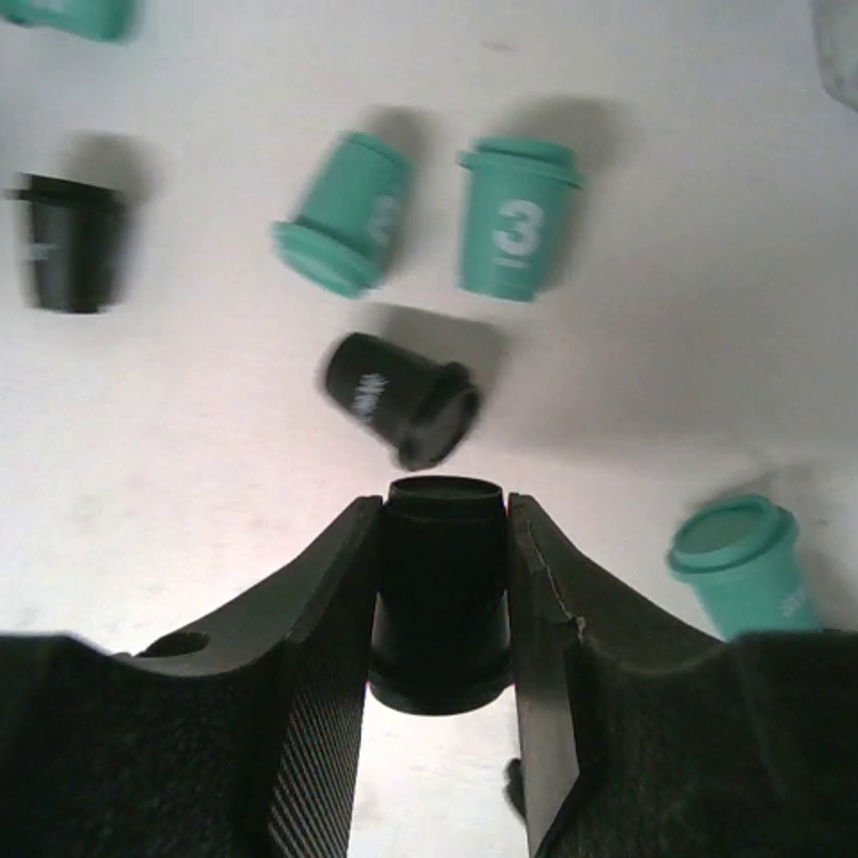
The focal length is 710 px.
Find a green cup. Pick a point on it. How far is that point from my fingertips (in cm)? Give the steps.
Where the fingertips would meet: pixel (418, 518), depth: about 14.9 cm
Green cup: pixel (338, 240), depth: about 20.3 cm
Forward = object depth - fingertip depth = 20.3 - 14.9 = 5.4 cm
Right of the fingertips: about -2.5 cm
Down from the fingertips: about -7.4 cm
Total distance = sqrt(forward^2 + right^2 + down^2) = sqrt(5.4^2 + (-2.5)^2 + (-7.4)^2) = 9.5 cm
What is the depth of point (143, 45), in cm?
24.5
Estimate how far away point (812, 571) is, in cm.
20.9
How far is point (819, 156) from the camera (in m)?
0.20
